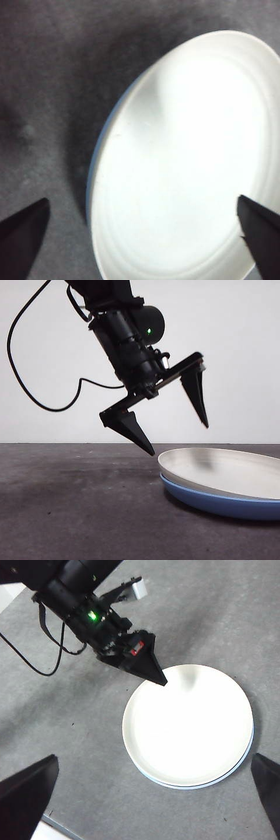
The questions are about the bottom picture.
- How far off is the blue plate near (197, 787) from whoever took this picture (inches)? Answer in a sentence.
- The z-distance from the camera to the blue plate near (197, 787) is 14.5 in.
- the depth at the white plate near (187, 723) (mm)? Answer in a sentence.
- The white plate near (187, 723) sits 435 mm from the camera.
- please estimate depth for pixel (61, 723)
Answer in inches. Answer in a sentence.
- Pixel (61, 723) sits 20.4 in from the camera.
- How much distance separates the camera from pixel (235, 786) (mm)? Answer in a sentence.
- Along the camera's viewing axis, pixel (235, 786) is 366 mm out.
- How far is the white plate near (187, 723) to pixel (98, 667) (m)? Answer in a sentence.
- The vector from the white plate near (187, 723) to pixel (98, 667) has a length of 0.240 m.
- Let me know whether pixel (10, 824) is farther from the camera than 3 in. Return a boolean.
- true
